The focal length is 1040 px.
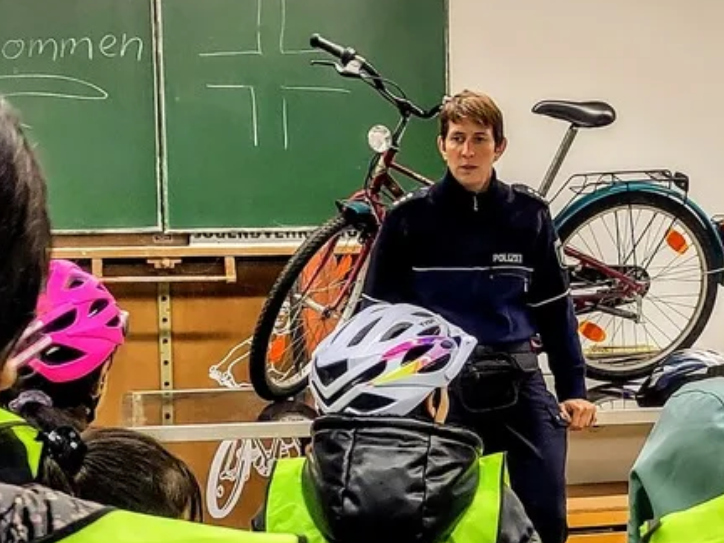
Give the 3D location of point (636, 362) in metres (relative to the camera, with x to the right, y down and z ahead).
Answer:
(1.04, 0.35, 3.93)

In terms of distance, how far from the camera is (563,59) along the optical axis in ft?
13.5

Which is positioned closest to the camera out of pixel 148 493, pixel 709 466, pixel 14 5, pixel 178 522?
pixel 178 522

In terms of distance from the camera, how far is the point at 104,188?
153 inches

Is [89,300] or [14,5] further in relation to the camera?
[14,5]

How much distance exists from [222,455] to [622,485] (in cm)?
162

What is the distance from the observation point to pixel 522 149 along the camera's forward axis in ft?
13.4

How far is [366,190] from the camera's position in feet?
11.8

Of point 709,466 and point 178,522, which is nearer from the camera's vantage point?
point 178,522

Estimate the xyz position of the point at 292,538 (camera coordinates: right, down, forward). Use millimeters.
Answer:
(-51, 197, 767)

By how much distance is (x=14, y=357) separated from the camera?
79 centimetres

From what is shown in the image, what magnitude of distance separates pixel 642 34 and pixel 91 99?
218 centimetres

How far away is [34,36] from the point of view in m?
3.79

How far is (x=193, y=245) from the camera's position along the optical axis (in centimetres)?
388

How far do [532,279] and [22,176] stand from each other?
2080 millimetres

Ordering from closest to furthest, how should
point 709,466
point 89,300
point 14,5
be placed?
point 709,466, point 89,300, point 14,5

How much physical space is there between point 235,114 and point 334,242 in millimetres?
731

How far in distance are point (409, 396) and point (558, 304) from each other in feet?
3.81

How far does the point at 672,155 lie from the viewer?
4.20m

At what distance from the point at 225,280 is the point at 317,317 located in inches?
17.6

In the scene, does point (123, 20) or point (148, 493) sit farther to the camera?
point (123, 20)

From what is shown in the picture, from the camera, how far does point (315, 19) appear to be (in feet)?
12.9

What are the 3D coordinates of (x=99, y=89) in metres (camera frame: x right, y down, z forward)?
(-0.97, -0.67, 3.84)
